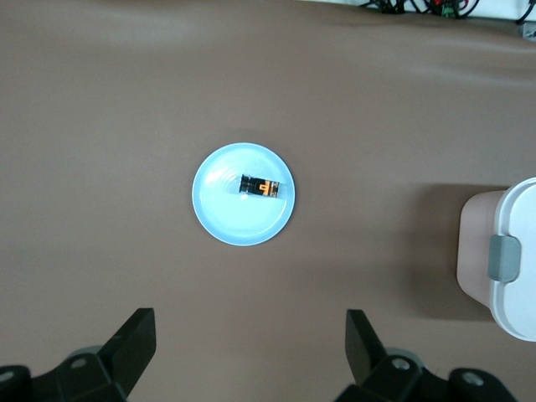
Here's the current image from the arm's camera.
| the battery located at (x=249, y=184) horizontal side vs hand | left |
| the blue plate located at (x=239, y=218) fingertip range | 17.3 in |
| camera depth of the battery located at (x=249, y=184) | 22.3 in |
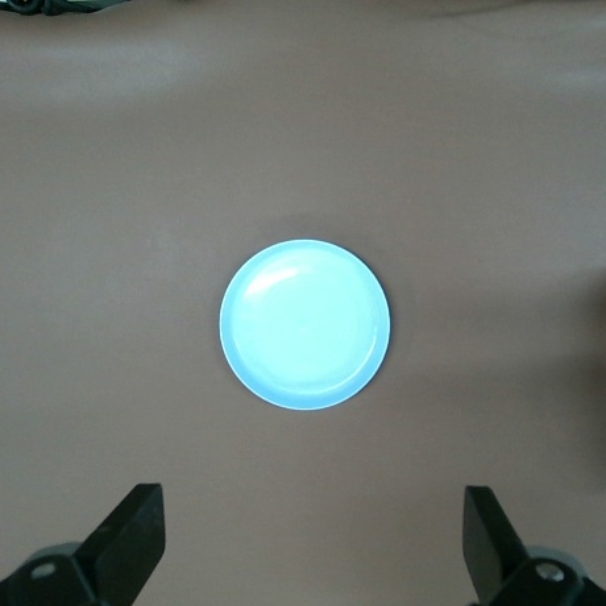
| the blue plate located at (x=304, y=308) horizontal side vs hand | left |
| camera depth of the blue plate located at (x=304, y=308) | 22.2 in |
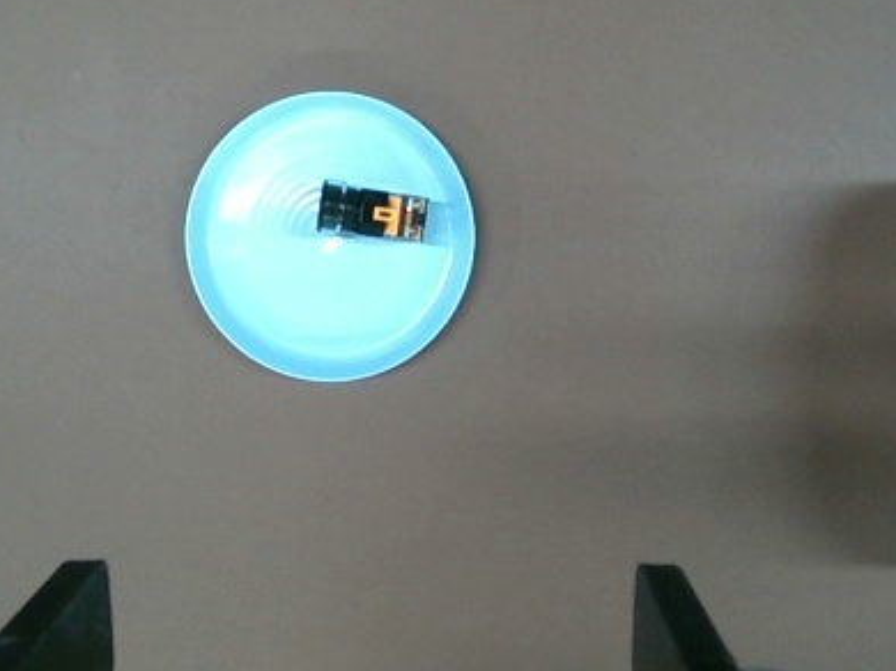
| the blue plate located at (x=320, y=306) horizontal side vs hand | left |
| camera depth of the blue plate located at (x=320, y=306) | 23.0 in |
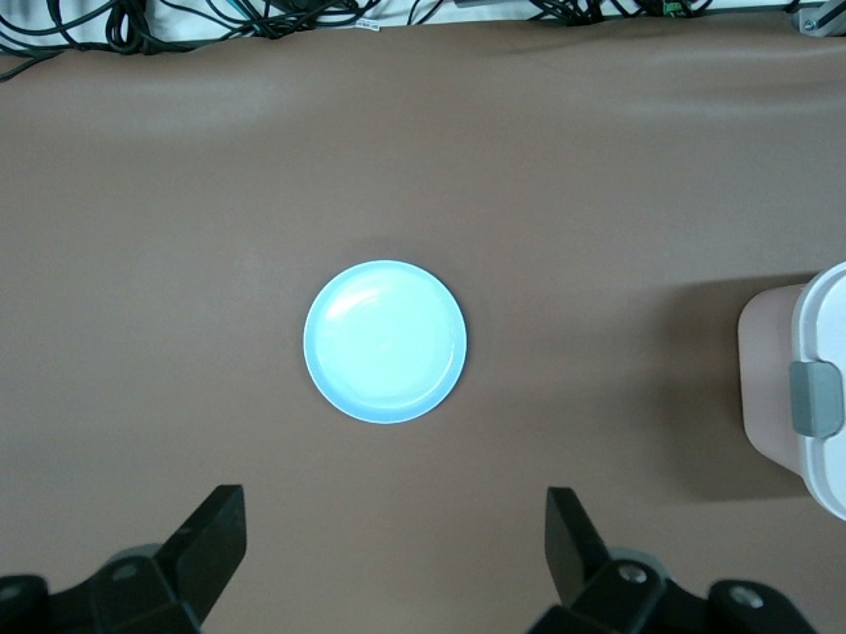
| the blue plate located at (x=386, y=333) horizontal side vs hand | left |
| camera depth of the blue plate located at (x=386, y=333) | 23.3 in |
